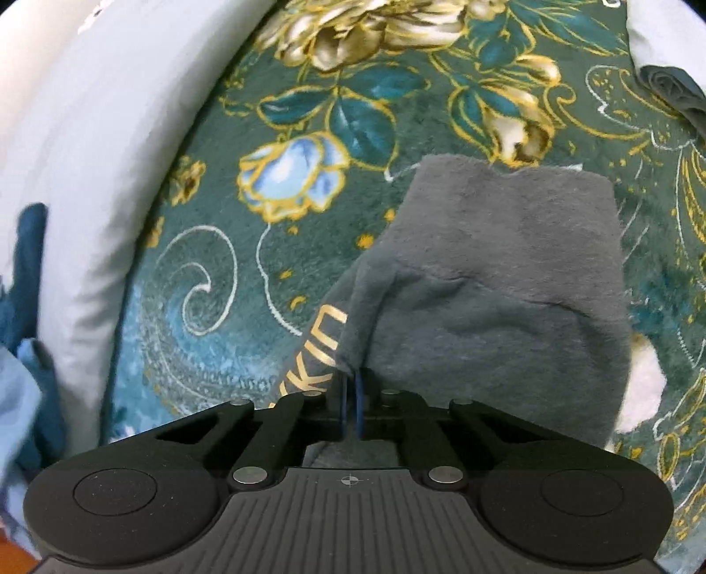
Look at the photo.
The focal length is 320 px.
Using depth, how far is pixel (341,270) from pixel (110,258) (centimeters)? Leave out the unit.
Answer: 20.2
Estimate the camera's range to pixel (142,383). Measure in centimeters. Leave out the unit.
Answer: 24.2
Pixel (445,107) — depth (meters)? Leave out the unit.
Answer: 0.173
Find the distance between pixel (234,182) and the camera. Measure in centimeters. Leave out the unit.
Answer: 22.0
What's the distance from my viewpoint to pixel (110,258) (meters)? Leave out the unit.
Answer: 0.224
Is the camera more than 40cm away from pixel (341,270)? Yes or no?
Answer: No.
